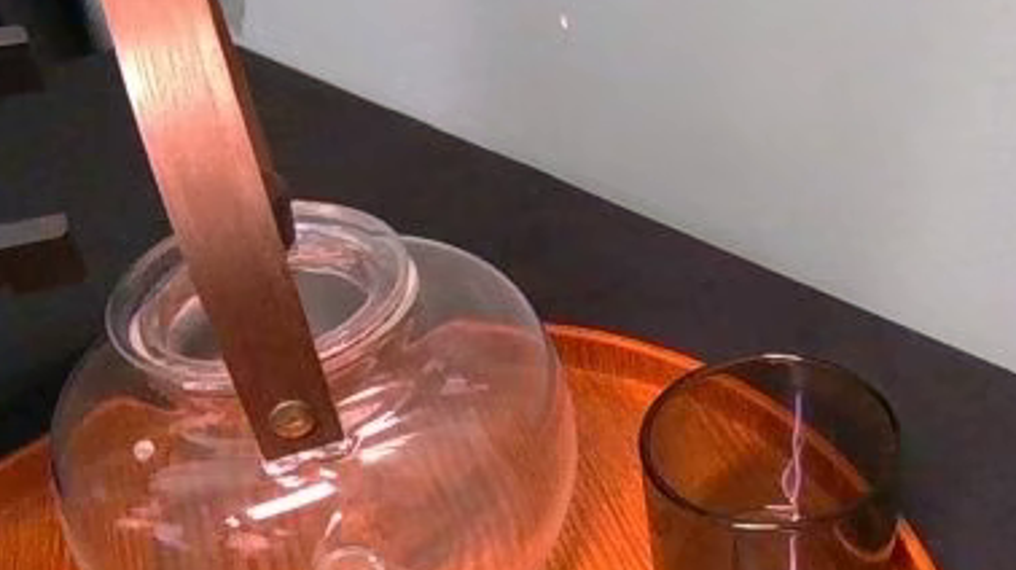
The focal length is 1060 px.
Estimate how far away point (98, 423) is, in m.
0.264
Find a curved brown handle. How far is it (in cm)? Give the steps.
Pixel: (202, 141)
Edges: (164, 195), (267, 158)
Apparent span = √((267 − 164)² + (195 − 158)²) = 109 px
True span ≈ 2.0 cm
Depth = focal length × true span / apparent span = 1060 × 2.0 / 109 = 19.4 cm
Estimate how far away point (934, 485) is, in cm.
33.5
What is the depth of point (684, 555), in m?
0.264
